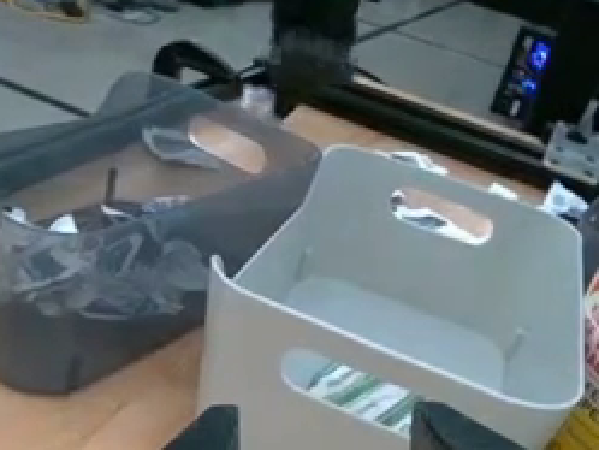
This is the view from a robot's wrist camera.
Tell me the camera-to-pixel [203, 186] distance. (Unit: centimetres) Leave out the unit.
46.6
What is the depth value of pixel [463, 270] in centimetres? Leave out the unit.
43.9
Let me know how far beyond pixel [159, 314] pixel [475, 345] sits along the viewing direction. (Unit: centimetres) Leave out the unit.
9.3
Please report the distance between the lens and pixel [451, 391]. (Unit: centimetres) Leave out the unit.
25.6
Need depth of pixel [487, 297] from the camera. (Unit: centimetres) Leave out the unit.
43.9
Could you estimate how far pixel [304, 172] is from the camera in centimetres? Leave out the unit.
39.5
